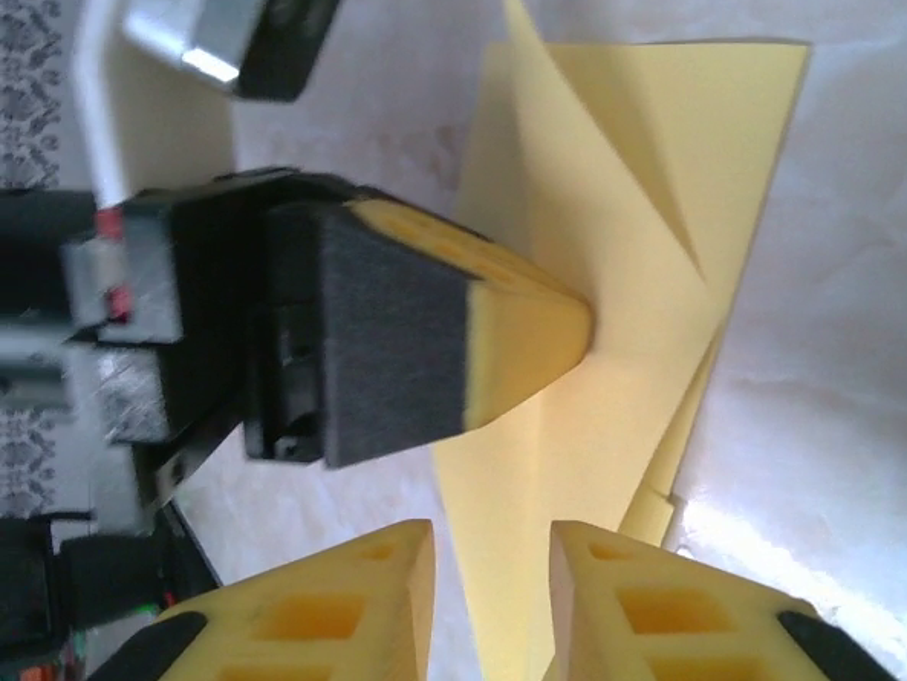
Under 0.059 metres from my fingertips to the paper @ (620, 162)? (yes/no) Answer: No.
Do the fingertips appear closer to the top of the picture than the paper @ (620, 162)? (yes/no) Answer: No.
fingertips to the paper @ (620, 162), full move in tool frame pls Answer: Right: 0.032 metres, up: 0.044 metres and forward: 0.081 metres.
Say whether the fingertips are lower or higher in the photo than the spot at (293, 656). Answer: Higher.
